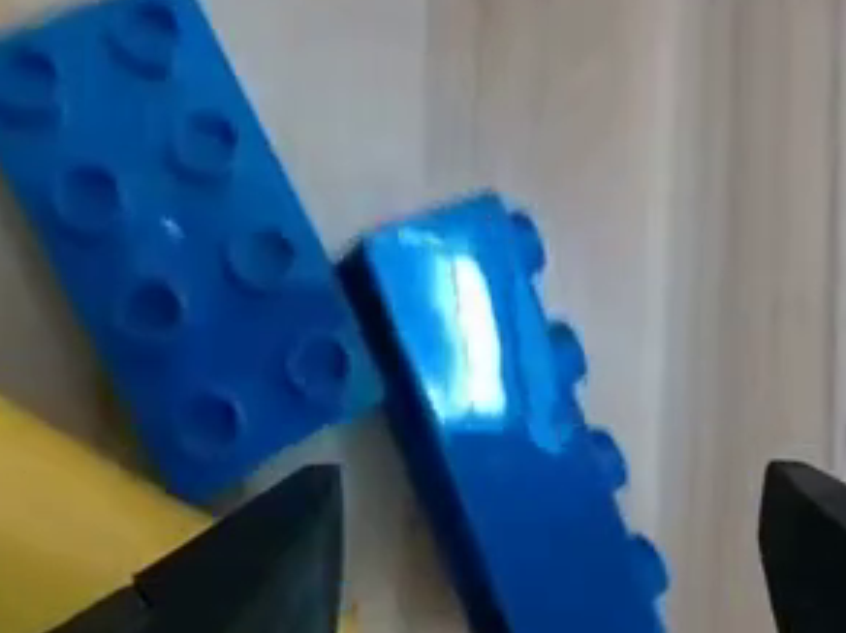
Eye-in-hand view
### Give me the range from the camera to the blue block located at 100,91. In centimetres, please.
12.1 cm.

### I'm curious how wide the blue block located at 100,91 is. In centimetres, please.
3.2 cm.

